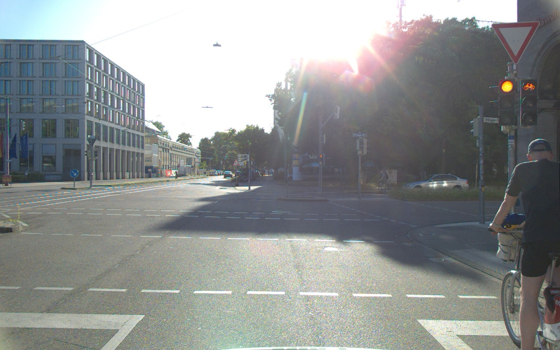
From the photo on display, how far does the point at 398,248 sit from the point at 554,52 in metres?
7.41

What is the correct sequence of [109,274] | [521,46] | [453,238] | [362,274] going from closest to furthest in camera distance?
[109,274] < [362,274] < [521,46] < [453,238]

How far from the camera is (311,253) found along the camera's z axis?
31.0 feet

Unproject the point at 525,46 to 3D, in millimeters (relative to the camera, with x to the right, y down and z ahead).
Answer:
(4392, -2187, 8591)

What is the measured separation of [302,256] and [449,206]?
14019 mm

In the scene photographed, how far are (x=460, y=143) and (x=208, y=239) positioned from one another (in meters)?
35.6

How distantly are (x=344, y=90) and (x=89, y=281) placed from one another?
4261cm

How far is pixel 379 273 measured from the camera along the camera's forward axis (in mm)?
7565

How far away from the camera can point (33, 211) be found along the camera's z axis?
17.3m

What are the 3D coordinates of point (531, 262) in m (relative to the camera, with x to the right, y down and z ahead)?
(1.92, 0.67, 3.66)

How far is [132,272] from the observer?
23.9ft

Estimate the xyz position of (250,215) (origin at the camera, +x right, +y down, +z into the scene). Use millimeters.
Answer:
(-1246, 1503, 17325)

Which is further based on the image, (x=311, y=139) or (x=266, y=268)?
(x=311, y=139)

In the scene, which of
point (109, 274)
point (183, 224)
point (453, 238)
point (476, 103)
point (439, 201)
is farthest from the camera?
point (476, 103)

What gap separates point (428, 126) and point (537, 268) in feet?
166

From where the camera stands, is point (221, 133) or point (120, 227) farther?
point (221, 133)

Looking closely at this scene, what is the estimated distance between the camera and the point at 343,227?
1415 cm

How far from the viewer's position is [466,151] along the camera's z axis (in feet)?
136

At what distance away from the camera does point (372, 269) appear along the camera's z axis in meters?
7.91

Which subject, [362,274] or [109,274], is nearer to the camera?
[109,274]

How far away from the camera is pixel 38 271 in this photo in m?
7.24

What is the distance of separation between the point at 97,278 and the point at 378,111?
126 feet

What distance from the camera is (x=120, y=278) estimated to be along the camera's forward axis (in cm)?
693
